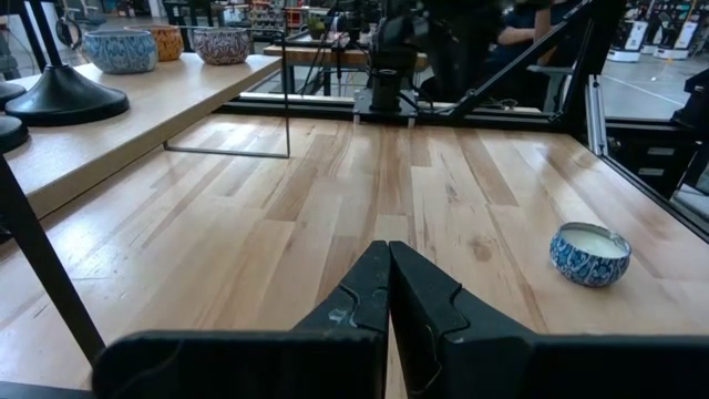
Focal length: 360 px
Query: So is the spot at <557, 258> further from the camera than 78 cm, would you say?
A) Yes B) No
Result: B
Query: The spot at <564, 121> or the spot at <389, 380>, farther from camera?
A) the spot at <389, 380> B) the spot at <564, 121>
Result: B
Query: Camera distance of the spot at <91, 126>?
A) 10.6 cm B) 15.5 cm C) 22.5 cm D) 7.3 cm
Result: C
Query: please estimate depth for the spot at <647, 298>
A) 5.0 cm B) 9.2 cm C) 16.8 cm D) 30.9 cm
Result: D
